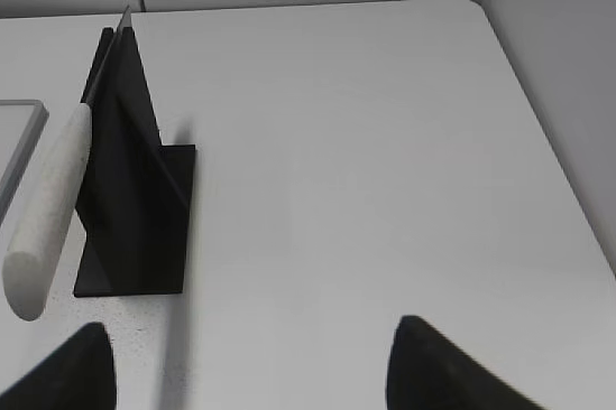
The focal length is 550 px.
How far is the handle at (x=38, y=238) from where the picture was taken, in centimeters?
Approximately 23.8 cm
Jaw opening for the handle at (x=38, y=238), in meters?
Approximately 0.021 m
